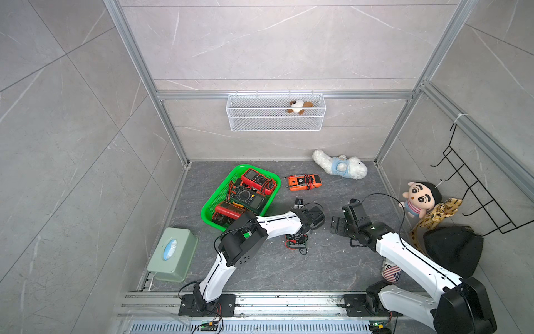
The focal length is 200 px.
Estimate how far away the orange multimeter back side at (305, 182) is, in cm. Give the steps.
Edges: (288, 184), (322, 180)
Real size ≈ 18.4 cm
Size in pixels = √((322 − 288)² + (184 − 180)²) = 34 px
Depth = focal length × real size / size in pixels = 200 × 18.4 / 34 = 108.2 cm
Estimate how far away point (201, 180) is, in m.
1.138
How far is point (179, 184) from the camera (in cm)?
118.2
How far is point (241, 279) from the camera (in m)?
0.814
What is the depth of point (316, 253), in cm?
87.5
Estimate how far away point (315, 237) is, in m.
0.924
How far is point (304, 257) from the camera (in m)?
0.864
